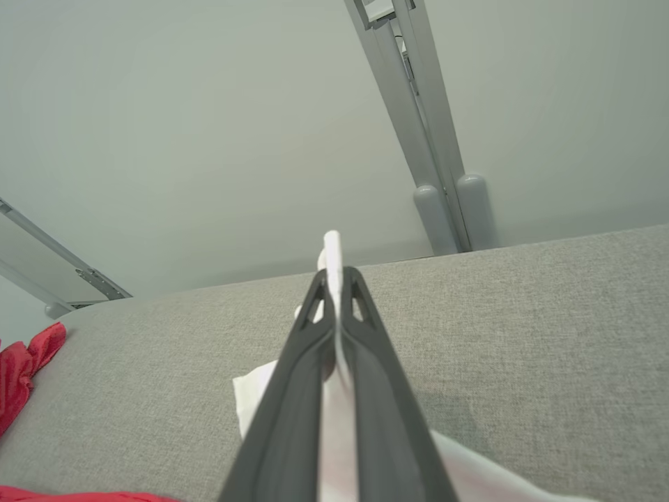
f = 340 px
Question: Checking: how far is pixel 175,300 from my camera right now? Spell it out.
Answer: thirty-eight centimetres

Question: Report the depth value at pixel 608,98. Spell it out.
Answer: thirty-seven centimetres

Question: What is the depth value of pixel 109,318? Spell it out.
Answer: forty-one centimetres

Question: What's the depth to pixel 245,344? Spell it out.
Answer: twenty-eight centimetres

